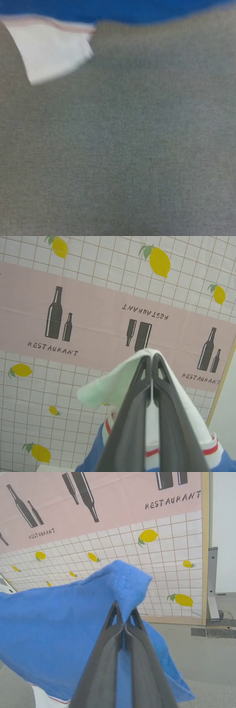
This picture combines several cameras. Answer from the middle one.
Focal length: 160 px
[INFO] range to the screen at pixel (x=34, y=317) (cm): 59.9
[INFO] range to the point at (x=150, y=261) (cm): 54.5
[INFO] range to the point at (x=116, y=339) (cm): 61.0
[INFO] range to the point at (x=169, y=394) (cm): 7.2
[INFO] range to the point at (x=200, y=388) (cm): 64.6
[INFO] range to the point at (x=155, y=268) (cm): 55.0
